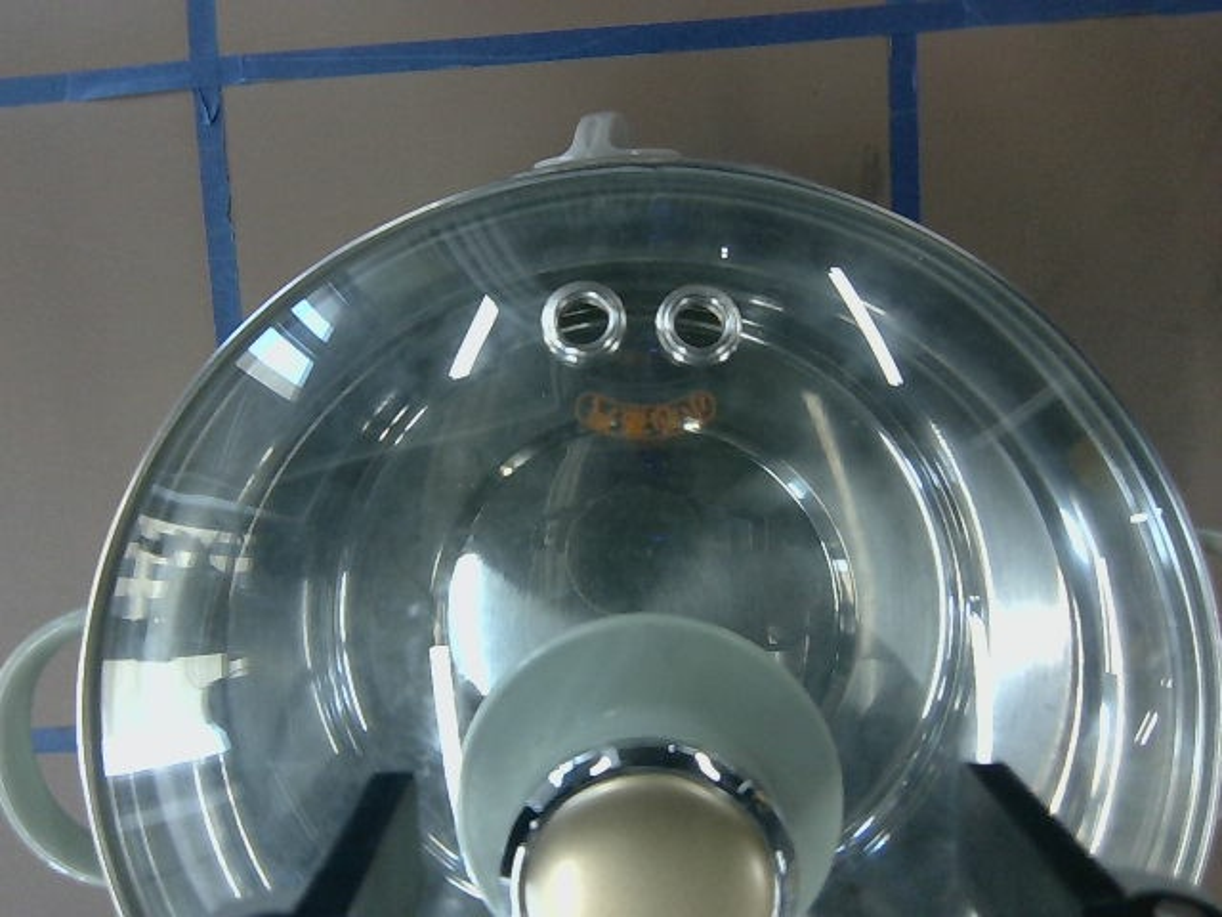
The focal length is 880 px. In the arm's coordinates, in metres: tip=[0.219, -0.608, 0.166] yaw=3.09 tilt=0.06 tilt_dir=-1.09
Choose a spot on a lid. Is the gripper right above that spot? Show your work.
Lid: at (384, 564)
Spot straight below the gripper: (682, 784)
Error right in the picture ≈ -0.082 m
Error up in the picture ≈ 0.026 m
Picture right, in the arm's axes = (cos(yaw), sin(yaw)) = (cos(3.09), sin(3.09)) = (-0.999, 0.052)
Picture up, in the arm's axes = (-sin(yaw), cos(yaw)) = (-0.052, -0.999)
Move = error right × picture right + error up × picture up = -0.082 × (-0.999, 0.052) + 0.026 × (-0.052, -0.999) = (0.081, -0.030) m
New position = tip + move = (0.219, -0.608) + (0.081, -0.030) = (0.300, -0.638) m
Distance to move = √(0.081² + (-0.030)²) = 0.086 m
Lined up (within 0.02 m)? 0.086 ≥ 0.02, so no
